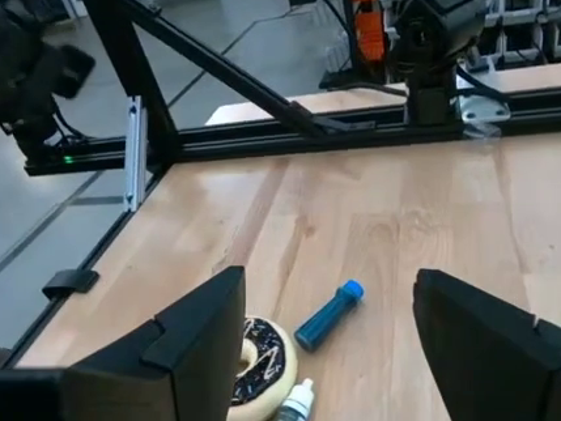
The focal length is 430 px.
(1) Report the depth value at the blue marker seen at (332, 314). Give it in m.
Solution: 0.314 m
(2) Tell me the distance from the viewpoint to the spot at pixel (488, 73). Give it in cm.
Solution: 53.9 cm
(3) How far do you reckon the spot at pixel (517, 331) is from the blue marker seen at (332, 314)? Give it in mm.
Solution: 252 mm
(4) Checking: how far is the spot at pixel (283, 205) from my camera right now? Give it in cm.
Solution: 46.7 cm
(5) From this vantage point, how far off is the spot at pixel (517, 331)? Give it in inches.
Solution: 2.7 in
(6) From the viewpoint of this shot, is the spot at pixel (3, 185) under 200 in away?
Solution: Yes
